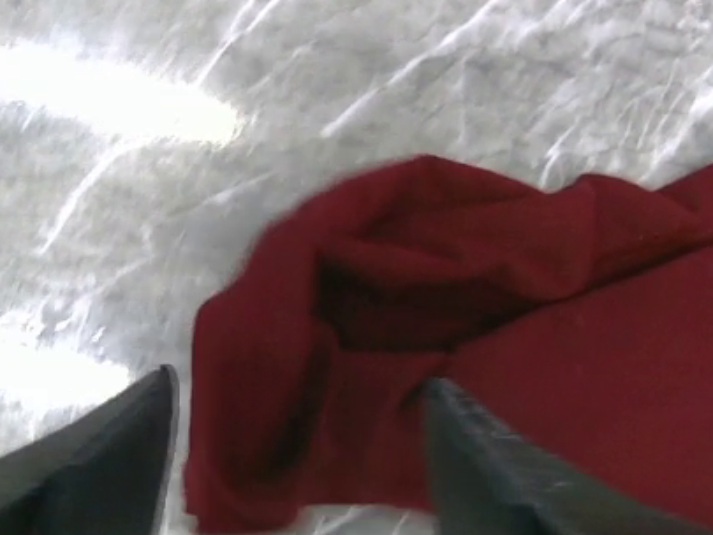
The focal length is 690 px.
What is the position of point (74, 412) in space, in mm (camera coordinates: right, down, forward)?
(-99, 51, 236)

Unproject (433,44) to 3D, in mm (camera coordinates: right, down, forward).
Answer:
(27, -77, 246)

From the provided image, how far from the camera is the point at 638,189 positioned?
0.850ft

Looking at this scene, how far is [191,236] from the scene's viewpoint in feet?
0.776

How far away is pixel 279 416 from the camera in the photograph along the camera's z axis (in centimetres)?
23.0

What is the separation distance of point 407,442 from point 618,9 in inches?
6.82

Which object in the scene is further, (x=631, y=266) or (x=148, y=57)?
(x=631, y=266)

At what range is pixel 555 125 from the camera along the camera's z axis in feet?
0.848

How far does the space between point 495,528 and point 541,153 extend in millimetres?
195

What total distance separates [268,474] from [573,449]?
0.360ft

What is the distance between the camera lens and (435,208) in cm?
23.9

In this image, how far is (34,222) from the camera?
0.226 m

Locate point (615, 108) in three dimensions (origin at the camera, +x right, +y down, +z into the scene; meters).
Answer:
(0.096, -0.059, 0.263)

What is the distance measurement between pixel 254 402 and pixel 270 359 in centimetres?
1.6

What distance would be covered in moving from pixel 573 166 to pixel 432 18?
0.246 feet

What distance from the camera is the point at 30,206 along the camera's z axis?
0.738 ft

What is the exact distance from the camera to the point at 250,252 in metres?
0.240

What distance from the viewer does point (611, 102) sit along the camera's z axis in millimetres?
262
